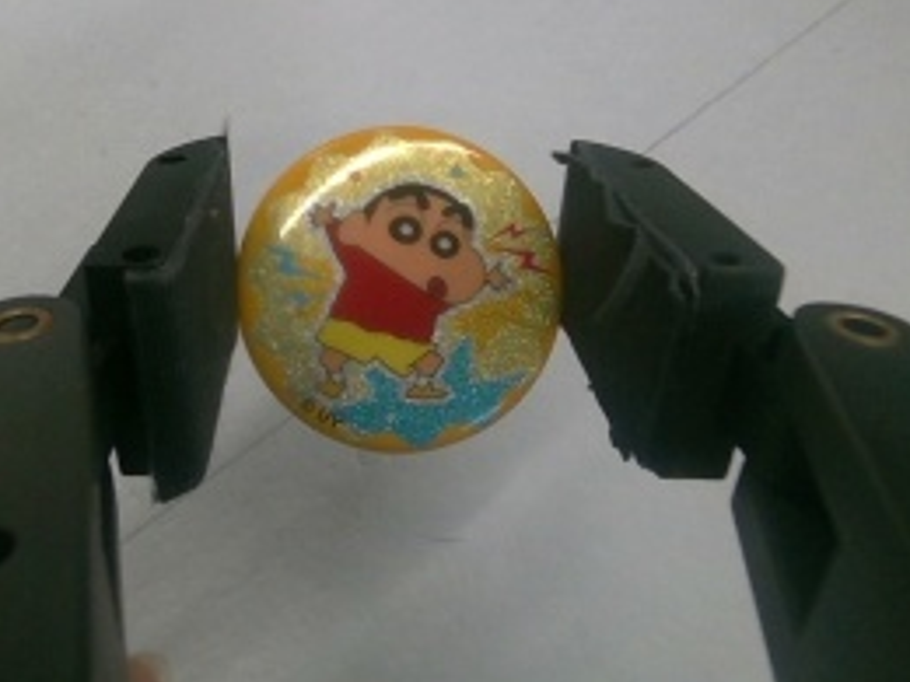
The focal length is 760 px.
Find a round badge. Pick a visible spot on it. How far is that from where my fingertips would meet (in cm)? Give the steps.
Where the fingertips would meet: at (380, 240), depth ≈ 10.8 cm
Round badge: at (400, 278), depth ≈ 9.3 cm
Forward = object depth − fingertip depth = 9.3 − 10.8 = -1.5 cm
Right of the fingertips ≈ 0.2 cm
Down from the fingertips ≈ 0.5 cm
Distance = √(forward² + right² + down²) = √((-1.5)² + 0.2² + 0.5²) = 1.6 cm
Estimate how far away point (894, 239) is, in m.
0.17
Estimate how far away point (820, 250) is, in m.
0.17
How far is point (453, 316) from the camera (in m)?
0.09
